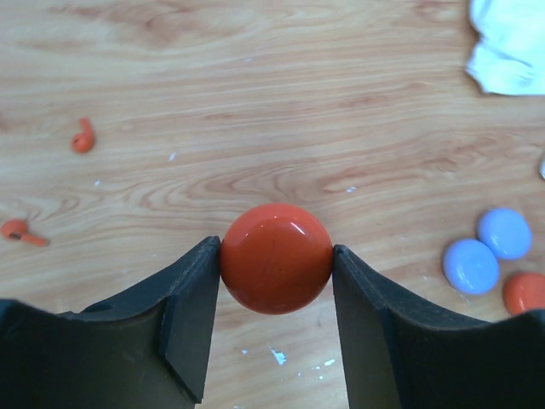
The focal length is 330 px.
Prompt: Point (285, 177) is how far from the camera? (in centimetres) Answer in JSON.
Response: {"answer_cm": 30.5}

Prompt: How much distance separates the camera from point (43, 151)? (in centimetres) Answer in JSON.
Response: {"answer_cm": 27.5}

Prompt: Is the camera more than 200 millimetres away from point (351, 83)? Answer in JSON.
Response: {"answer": true}

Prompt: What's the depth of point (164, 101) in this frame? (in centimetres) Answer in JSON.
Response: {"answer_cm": 30.4}

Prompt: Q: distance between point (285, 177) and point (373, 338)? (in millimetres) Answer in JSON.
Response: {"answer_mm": 230}

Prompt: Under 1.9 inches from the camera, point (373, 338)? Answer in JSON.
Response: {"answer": false}

